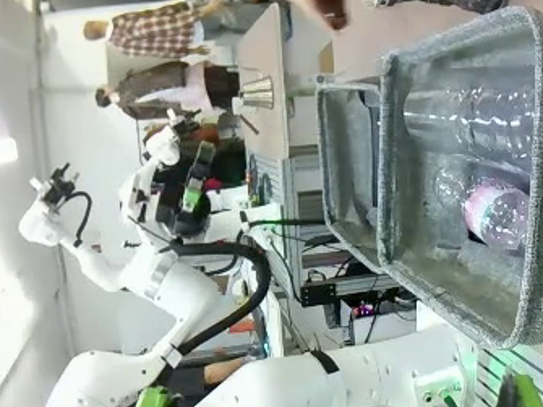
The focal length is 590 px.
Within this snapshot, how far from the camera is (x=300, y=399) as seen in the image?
85.9cm

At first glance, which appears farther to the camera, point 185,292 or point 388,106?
point 185,292

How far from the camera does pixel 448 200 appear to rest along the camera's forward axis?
576mm

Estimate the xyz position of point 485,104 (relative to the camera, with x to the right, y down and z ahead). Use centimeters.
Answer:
(19.6, -9.3, 51.3)

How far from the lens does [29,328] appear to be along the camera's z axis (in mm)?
4119

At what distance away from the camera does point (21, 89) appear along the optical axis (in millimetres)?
4784

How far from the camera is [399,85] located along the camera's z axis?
0.582 m

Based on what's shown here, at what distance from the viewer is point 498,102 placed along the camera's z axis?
0.496 meters

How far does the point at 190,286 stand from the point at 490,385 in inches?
21.60

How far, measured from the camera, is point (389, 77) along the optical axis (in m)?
0.577

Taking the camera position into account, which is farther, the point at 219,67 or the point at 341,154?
the point at 219,67

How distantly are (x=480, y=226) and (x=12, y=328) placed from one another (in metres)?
3.960

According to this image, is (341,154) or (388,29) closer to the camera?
(388,29)

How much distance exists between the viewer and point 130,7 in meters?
5.460

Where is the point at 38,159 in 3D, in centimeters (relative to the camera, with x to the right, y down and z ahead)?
(-213.5, -41.5, 508.0)

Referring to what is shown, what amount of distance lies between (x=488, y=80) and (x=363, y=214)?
0.406 m

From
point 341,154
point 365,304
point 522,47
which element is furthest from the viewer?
point 365,304

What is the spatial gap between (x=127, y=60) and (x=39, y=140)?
113.2 cm

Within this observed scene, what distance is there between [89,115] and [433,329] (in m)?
5.042

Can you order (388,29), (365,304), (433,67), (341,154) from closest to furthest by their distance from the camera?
(433,67), (388,29), (341,154), (365,304)

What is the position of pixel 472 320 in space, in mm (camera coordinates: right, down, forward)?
(148, 86, 411)

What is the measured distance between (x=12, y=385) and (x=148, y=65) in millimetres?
2921

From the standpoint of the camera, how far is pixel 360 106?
2.825 ft
